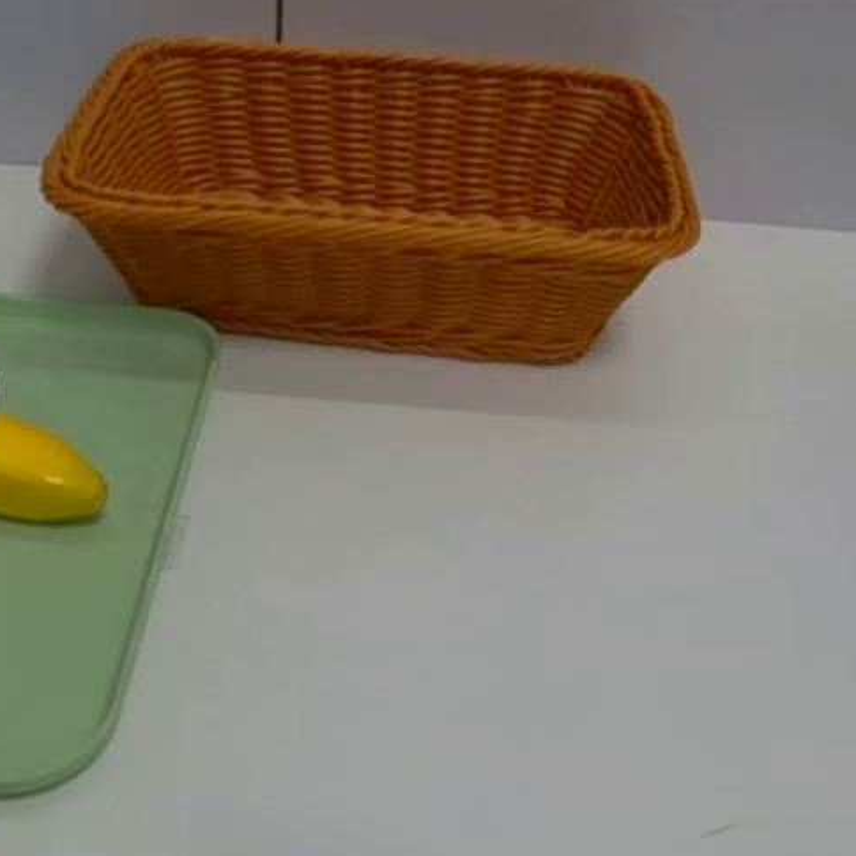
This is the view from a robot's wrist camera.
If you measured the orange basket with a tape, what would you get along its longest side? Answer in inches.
11.2 in.
